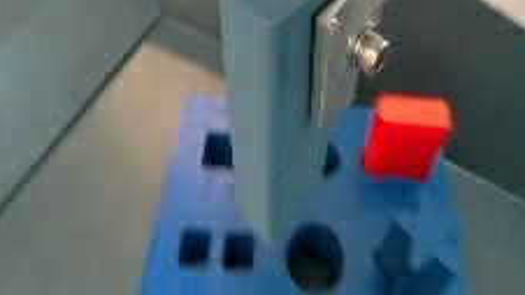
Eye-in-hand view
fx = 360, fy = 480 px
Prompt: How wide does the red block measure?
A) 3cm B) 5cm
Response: B

